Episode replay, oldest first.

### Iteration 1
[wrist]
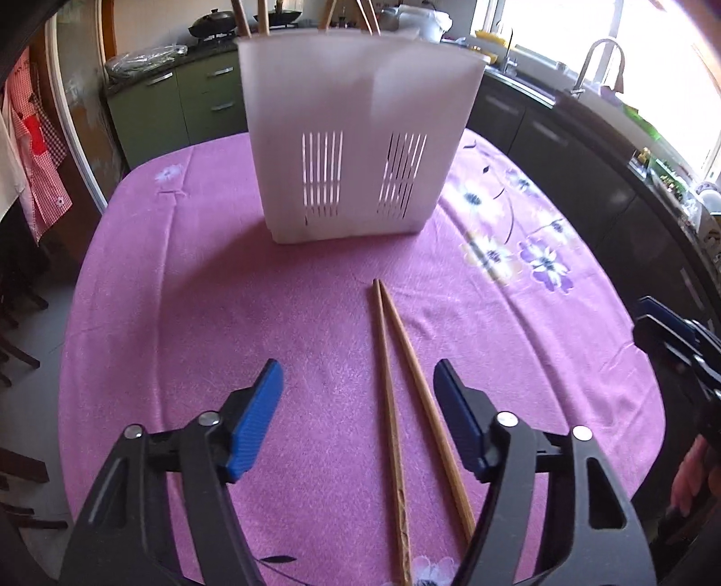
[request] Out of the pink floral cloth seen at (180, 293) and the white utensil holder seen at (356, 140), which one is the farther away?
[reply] The pink floral cloth

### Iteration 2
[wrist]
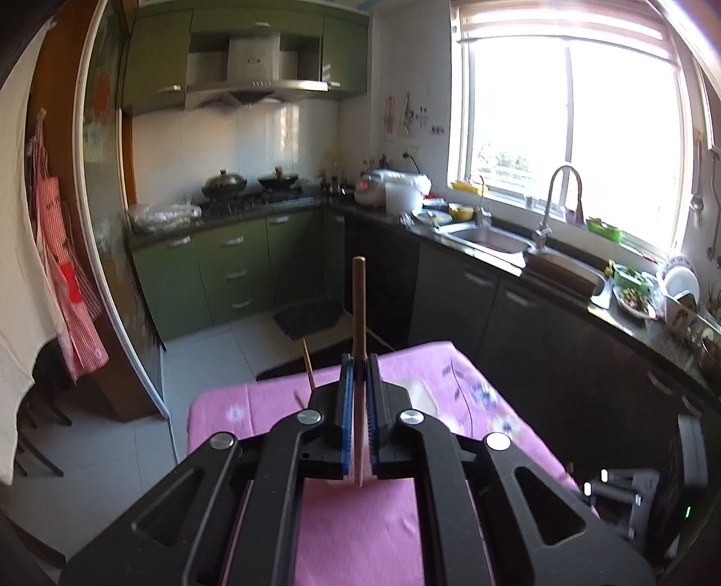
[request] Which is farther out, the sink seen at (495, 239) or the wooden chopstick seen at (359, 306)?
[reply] The sink

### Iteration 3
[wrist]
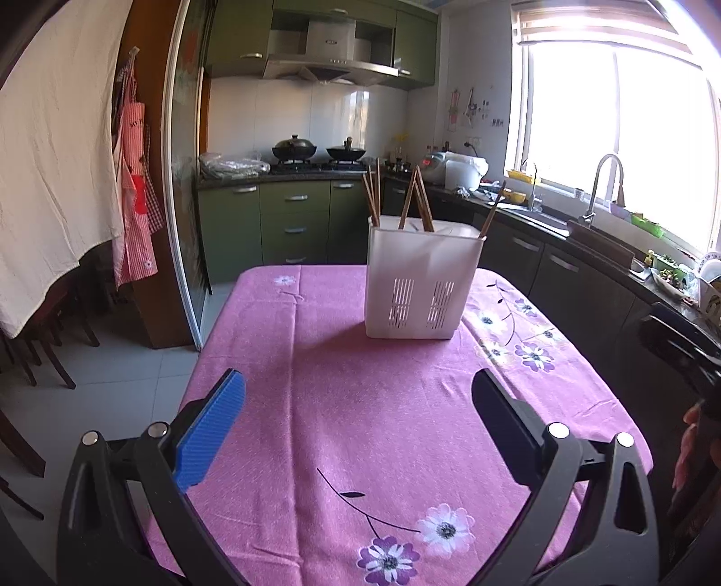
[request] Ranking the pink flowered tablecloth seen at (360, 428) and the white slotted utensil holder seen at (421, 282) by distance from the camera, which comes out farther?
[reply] The white slotted utensil holder
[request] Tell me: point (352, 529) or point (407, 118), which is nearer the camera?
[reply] Point (352, 529)
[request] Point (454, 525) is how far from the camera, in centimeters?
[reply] Roughly 16.4 cm

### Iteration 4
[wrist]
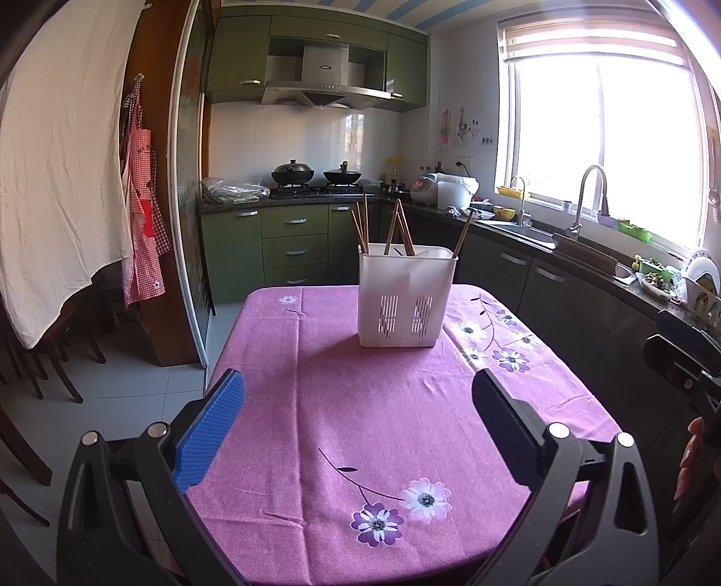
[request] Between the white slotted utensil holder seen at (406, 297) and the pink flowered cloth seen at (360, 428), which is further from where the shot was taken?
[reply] The white slotted utensil holder
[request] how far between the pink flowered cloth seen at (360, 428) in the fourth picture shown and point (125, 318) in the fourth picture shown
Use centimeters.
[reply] Roughly 210.4 cm
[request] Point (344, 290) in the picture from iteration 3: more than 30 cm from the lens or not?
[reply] Yes
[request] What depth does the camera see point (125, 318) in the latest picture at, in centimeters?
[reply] Roughly 151.2 cm
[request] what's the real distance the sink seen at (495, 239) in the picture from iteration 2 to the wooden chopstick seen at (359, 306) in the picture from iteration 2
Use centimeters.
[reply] Roughly 135.8 cm
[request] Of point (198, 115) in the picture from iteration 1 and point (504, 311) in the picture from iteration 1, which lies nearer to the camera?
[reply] Point (504, 311) in the picture from iteration 1
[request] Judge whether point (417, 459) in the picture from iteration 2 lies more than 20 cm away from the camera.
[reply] No
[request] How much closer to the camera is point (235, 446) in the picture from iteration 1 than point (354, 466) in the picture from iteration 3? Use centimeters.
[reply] 15.6 cm
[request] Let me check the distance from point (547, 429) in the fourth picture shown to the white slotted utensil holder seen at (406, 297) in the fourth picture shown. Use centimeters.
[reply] Roughly 34.9 cm
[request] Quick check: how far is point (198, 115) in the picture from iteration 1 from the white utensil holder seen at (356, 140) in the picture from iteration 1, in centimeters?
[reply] Roughly 161.5 cm
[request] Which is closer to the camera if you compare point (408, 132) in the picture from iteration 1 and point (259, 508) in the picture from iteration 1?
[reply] Point (259, 508) in the picture from iteration 1
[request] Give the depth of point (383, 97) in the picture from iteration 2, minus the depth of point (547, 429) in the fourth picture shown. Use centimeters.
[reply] 164.6 cm
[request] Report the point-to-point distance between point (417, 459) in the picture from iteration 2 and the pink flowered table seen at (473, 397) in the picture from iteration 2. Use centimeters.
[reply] Roughly 49.5 cm
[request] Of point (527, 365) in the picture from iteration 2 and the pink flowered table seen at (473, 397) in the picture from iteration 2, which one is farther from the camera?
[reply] Point (527, 365) in the picture from iteration 2
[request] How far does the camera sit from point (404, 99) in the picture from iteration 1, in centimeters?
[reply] Roughly 12.7 cm
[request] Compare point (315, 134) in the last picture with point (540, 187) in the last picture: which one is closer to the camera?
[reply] Point (540, 187) in the last picture
